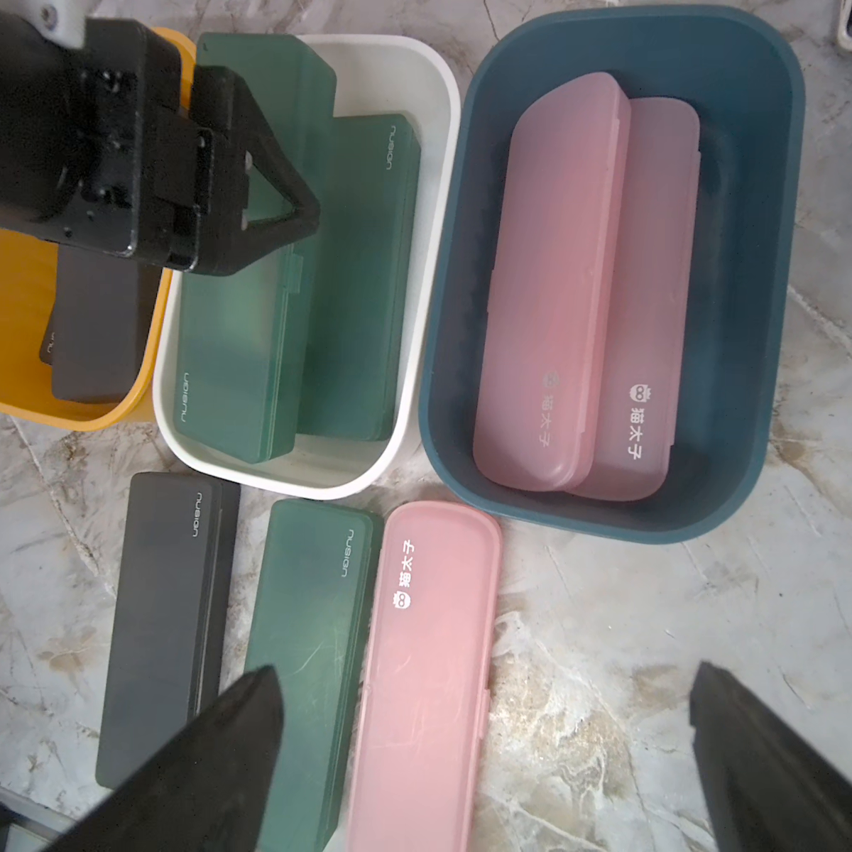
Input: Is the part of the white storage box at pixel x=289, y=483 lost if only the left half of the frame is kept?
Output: no
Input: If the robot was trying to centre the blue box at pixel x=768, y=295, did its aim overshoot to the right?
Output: no
